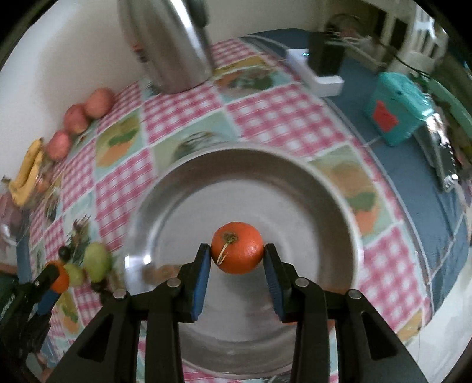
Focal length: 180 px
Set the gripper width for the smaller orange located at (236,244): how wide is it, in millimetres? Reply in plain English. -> The smaller orange located at (236,244) is approximately 35 mm in width.
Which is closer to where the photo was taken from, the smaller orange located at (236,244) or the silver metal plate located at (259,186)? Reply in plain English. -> Between the smaller orange located at (236,244) and the silver metal plate located at (259,186), the one more in the foreground is the smaller orange.
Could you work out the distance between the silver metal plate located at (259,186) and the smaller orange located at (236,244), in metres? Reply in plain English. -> The segment joining the silver metal plate located at (259,186) and the smaller orange located at (236,244) has a length of 0.093 m.
